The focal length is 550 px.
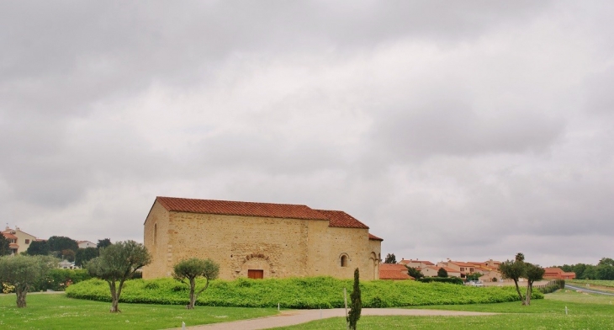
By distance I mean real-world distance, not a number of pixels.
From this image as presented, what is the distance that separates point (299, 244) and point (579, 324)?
95.9 ft

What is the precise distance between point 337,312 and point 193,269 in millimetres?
8525

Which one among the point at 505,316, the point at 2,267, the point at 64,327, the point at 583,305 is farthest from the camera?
the point at 583,305

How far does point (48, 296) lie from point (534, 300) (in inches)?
1459

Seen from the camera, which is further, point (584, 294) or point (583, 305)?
point (584, 294)

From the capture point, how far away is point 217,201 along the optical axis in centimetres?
4778

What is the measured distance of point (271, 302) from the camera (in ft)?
114

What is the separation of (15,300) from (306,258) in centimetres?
2244

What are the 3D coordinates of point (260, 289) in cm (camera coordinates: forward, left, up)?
(3719, 317, -844)

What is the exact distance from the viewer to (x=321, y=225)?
48.8 m

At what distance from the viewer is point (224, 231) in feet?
149

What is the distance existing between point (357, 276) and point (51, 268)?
23724 millimetres

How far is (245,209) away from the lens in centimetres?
4725

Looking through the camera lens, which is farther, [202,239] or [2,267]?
[202,239]

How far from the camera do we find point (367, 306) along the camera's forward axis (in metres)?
35.8

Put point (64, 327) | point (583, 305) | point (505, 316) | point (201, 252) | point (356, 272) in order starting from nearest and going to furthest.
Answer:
point (356, 272) < point (64, 327) < point (505, 316) < point (583, 305) < point (201, 252)

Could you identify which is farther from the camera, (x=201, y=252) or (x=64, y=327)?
(x=201, y=252)

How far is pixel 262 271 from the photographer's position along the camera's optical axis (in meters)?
46.3

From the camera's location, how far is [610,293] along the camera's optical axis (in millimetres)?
66375

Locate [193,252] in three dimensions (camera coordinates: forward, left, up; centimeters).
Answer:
(4412, 913, -709)

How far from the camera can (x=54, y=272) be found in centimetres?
5459

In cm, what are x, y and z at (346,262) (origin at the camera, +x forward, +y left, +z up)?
(4906, -351, -871)

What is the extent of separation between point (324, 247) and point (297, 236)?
2.72 meters
